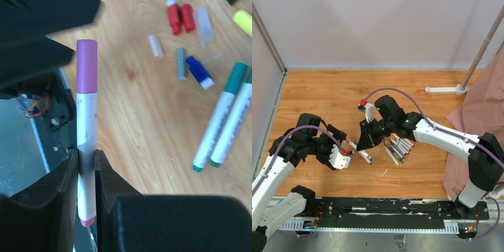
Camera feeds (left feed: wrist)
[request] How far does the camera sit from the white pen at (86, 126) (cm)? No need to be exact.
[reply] About 14 cm.
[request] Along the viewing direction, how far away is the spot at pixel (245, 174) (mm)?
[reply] Roughly 252 mm from the viewpoint.
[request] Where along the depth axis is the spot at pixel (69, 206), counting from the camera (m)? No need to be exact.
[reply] I'd say 0.09 m.
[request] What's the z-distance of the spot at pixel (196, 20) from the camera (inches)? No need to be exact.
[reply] Roughly 11 in.
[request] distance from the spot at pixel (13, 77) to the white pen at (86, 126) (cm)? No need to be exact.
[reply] Just about 9 cm.
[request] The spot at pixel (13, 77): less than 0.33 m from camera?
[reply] Yes
